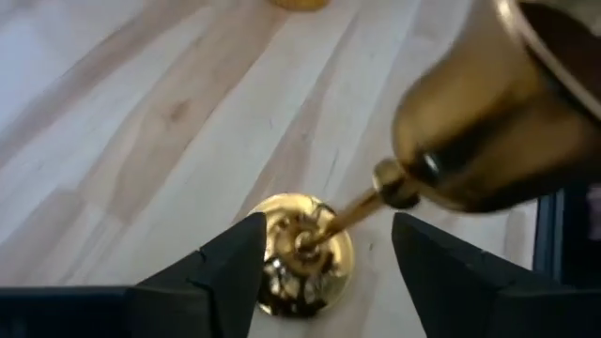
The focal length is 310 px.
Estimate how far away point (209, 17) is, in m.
0.221
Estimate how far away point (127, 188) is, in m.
0.163
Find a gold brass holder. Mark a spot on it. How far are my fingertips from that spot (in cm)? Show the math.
Where the fingertips would meet: at (331, 225), depth: about 11.0 cm
Gold brass holder: at (307, 273), depth: about 15.4 cm
Ahead = object depth - fingertip depth = 15.4 - 11.0 = 4.4 cm
Right of the fingertips: about -0.8 cm
Down from the fingertips: about 3.2 cm
Distance = sqrt(ahead^2 + right^2 + down^2) = sqrt(4.4^2 + (-0.8)^2 + 3.2^2) = 5.5 cm
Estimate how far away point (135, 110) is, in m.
0.181
